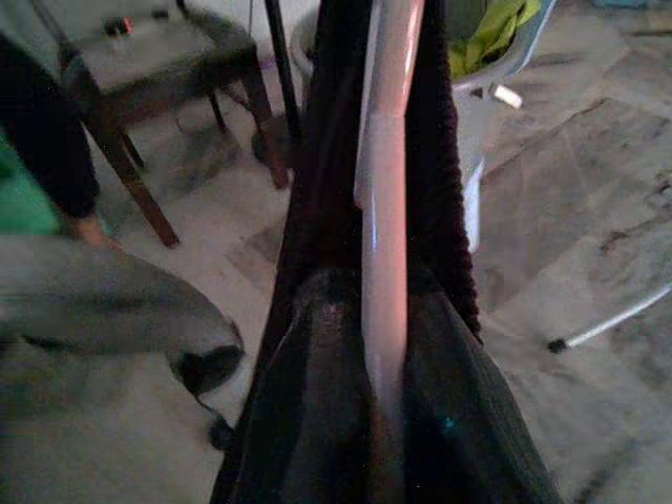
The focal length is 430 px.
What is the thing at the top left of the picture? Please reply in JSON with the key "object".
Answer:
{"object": "dark wooden chair or stool"}
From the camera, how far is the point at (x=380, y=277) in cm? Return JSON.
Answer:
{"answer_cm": 6.4}
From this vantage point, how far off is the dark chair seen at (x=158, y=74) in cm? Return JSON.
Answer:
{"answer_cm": 88.0}
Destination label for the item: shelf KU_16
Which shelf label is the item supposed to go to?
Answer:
The item should go to shelf KU_16.
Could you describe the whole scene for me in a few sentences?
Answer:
A dark gripper with a pale, glossy strip down its middle fills the center of the view, over a grey, marbled floor. A dark wooden piece of furniture with legs stands at the upper left, and a light-colored tub holding something yellow-green is behind the gripper at the top. Part of a person seems to be at the left edge, near a large grey shape.
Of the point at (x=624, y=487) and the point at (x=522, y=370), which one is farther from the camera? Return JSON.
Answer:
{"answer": "point at (x=522, y=370)"}
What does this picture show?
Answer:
It shows a close view along a dark gripper with a pale strip, looking down at an indoor floor with dark wooden furniture and a light-colored tub nearby.
